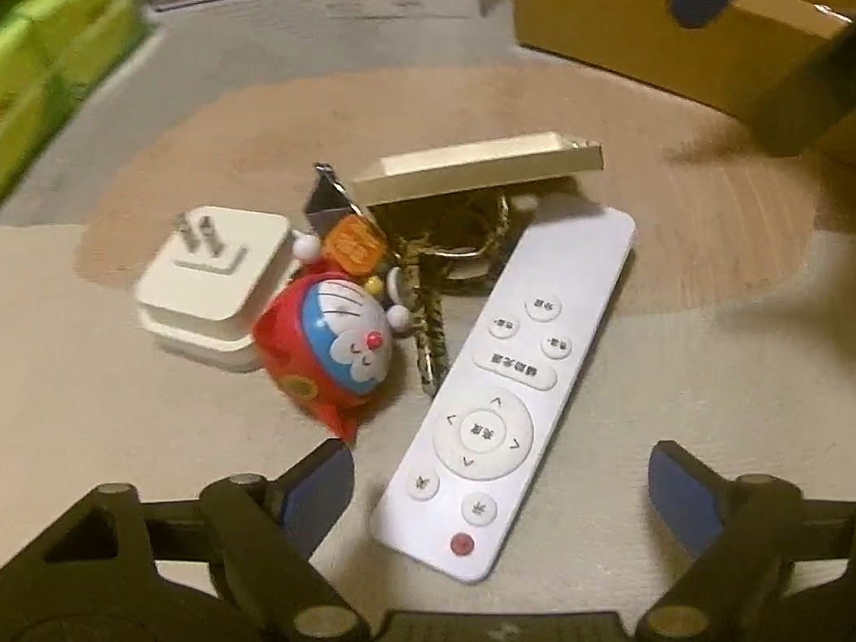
Operator: If the image's left-right axis were kept as is, which side of the white remote would the white plug adapter be on: left or right?
Robot: left
Operator: Supposing the image were spun a quarter turn twice, would the white plug adapter lie to the left or right of the cream shallow box lid?
Robot: right
Operator: If the picture were mirrored top-to-bottom, would the white plug adapter then sit nearer the bottom edge than the white remote?
Robot: yes
Operator: After applying np.flipud to the image, which would appear lower, the white remote or the cream shallow box lid?
Robot: the cream shallow box lid
